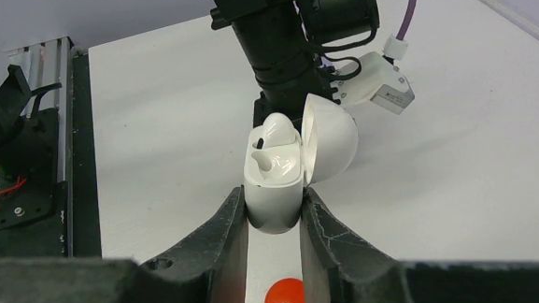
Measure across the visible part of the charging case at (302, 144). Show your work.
Physical size ≈ 4.7 cm
Opposite edges: (247, 206), (338, 106)
Apparent size = √((338 - 247)² + (206 - 106)²) = 135 px
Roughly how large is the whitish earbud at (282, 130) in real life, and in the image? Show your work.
Physical size ≈ 1.3 cm
Opposite edges: (262, 130), (295, 130)
Apparent size = 295 - 262 = 33 px
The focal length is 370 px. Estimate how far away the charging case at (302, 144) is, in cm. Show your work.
Distance = focal length · physical size / apparent size = 370 · 4.7 / 135 = 12.9 cm
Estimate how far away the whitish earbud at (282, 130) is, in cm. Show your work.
Distance = focal length · physical size / apparent size = 370 · 1.3 / 33 = 14.6 cm
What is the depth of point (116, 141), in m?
0.508
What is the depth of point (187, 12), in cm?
73.5
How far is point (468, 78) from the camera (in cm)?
53.6
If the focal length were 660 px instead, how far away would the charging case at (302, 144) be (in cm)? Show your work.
Distance = focal length · physical size / apparent size = 660 · 4.7 / 135 = 23.0 cm
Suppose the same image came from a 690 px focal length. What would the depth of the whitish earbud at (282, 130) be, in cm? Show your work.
Distance = focal length · physical size / apparent size = 690 · 1.3 / 33 = 27.2 cm
